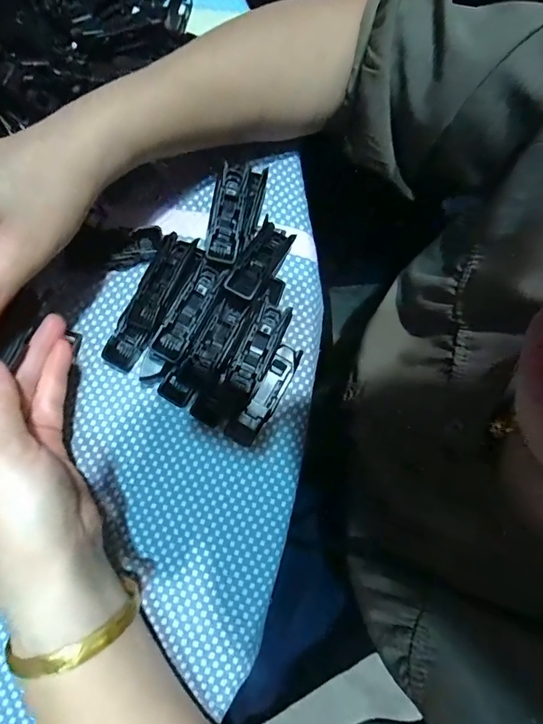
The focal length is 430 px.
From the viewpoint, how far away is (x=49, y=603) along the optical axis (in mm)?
167

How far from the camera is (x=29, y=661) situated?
0.553ft

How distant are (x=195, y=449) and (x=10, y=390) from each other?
11.2 centimetres

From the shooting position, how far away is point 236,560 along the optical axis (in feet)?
0.85

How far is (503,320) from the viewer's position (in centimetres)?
25.1

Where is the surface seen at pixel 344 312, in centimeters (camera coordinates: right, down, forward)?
(8.1, -6.0, 50.1)

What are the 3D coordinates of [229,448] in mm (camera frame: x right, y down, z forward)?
(-27, 51, 265)

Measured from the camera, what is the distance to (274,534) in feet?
0.86

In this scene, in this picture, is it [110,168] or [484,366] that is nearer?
[110,168]

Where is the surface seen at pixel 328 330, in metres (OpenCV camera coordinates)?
(0.063, -0.040, 0.514)

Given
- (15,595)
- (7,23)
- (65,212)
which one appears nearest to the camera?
(15,595)

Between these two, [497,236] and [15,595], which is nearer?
[15,595]

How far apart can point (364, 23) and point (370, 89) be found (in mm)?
49

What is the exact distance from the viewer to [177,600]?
253 millimetres

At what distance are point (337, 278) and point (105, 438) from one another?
32.3cm

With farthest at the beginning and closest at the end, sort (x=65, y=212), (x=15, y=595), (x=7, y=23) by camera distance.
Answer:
(x=7, y=23), (x=65, y=212), (x=15, y=595)

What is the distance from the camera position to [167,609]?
25.1cm

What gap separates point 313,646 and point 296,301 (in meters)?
0.28

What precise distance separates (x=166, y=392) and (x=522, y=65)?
250 mm

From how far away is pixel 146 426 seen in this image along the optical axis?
0.855 ft

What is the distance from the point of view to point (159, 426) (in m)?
0.26

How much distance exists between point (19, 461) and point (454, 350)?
0.25 m
